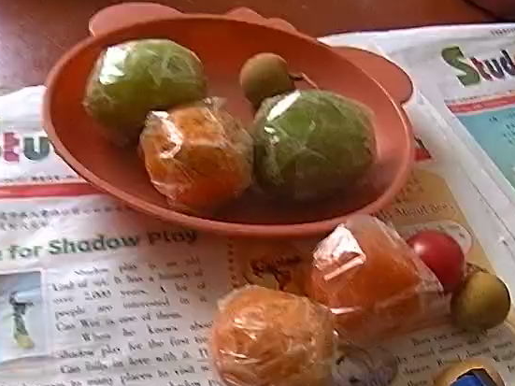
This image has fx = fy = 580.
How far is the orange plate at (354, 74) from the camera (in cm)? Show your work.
Physical size ≈ 15.6 cm
Opposite edges: (46, 86), (411, 165)
Size in the image = √((411 − 46)² + (165 − 86)²) = 373 px
Depth = focal length × physical size / size in the image = 580 × 15.6 / 373 = 24.3 cm
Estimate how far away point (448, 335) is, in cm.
20.5
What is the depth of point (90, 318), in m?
0.196
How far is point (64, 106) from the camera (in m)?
0.237
